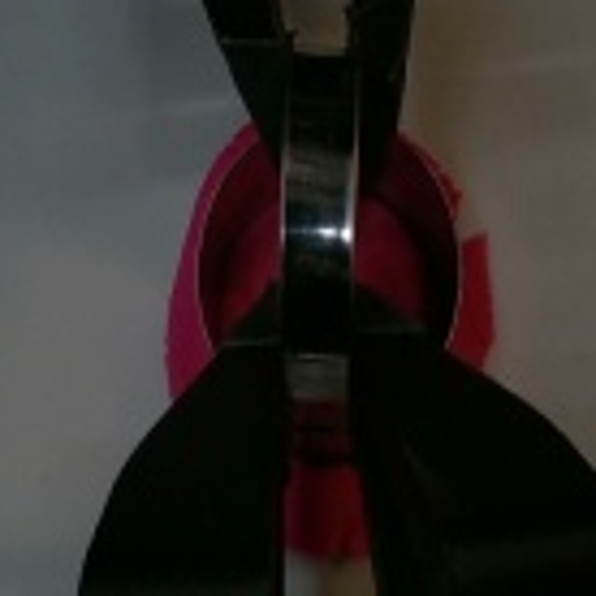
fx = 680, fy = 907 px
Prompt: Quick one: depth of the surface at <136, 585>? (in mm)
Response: 73 millimeters.

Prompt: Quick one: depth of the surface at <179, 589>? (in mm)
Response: 73 millimeters.

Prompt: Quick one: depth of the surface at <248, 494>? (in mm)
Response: 86 millimeters.

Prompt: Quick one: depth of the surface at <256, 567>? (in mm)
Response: 74 millimeters.

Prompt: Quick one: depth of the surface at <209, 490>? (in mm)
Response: 87 millimeters.

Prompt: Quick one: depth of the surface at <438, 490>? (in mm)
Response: 84 millimeters.

